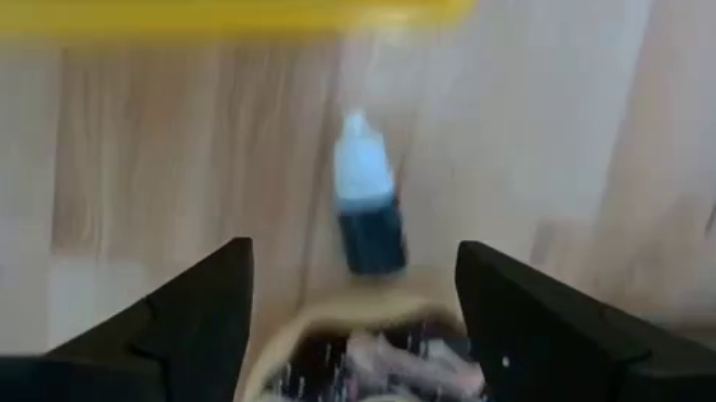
Which is further off, the chocolate-iced doughnut at column 356, row 389 or the surface at column 247, row 27? Answer in JSON.
Answer: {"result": "chocolate-iced doughnut at column 356, row 389"}
Which is further off, the surface at column 247, row 76 or the surface at column 513, row 210? Answer in JSON.
Answer: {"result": "surface at column 513, row 210"}
Can you tell if the small dark bottle at column 367, row 212 is more than 9.3 centimeters away from the camera? Answer in JSON.
Answer: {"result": true}
Check whether the surface at column 265, row 312 lies at a greater depth than the surface at column 82, row 68. Answer in JSON.
Answer: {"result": true}
